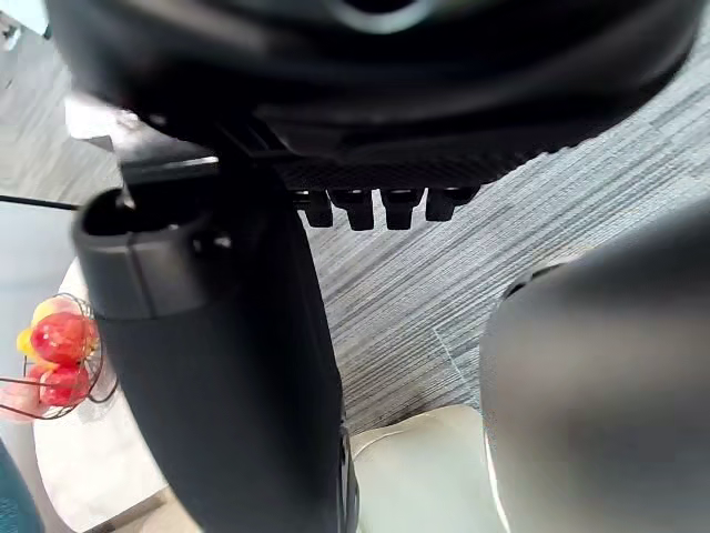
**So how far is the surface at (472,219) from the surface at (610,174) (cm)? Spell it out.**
twenty-three centimetres

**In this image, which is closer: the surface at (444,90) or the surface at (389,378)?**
the surface at (444,90)

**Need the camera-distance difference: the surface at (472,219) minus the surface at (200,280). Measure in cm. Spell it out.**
sixty centimetres

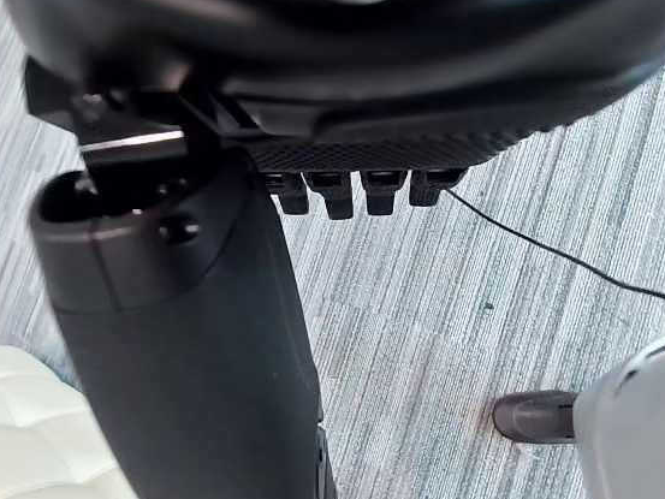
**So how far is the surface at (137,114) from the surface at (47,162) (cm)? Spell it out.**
one hundred forty-eight centimetres

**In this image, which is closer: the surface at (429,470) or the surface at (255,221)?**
the surface at (255,221)

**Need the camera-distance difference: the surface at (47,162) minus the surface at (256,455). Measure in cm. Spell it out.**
one hundred fourteen centimetres

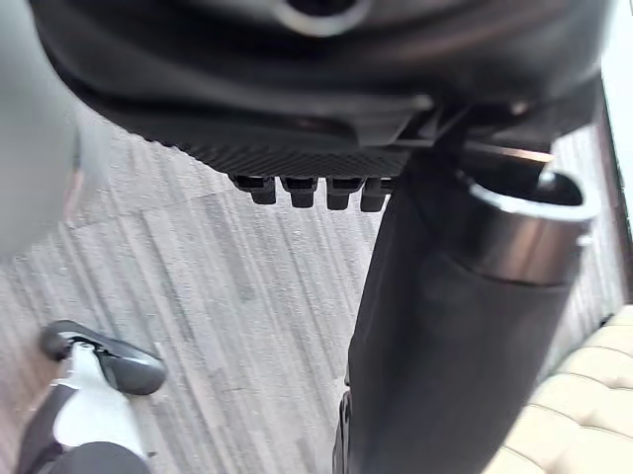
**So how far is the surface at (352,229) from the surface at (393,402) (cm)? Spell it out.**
sixty-eight centimetres

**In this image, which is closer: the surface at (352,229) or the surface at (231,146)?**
the surface at (231,146)

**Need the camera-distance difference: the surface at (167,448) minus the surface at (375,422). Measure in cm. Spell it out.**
forty-nine centimetres

